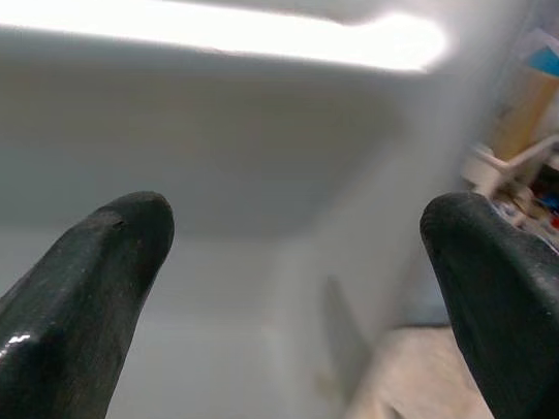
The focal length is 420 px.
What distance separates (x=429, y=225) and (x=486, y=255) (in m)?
0.024

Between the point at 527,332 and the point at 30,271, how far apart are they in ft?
0.258

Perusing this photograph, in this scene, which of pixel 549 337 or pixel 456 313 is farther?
pixel 456 313

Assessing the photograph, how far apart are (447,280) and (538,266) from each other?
0.023 metres

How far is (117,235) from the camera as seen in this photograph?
0.072m

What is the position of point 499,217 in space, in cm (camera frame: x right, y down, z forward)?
(4.5, 0.1, 8.7)

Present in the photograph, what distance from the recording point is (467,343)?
8.4cm

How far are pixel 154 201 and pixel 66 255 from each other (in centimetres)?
2.8

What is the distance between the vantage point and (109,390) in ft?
0.246

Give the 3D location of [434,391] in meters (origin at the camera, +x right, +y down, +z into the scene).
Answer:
(0.344, 0.406, 0.952)

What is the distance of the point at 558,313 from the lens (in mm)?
62

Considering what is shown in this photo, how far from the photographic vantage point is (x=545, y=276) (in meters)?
0.067

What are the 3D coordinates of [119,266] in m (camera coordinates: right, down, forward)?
(-0.028, 0.010, 0.072)

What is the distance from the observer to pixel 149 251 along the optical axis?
3.38 inches

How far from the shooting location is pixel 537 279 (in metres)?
0.066

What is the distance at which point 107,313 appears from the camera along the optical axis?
69 mm

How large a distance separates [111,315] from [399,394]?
3.272 ft

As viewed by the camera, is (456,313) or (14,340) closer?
(14,340)

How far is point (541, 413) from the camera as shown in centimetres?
6.6
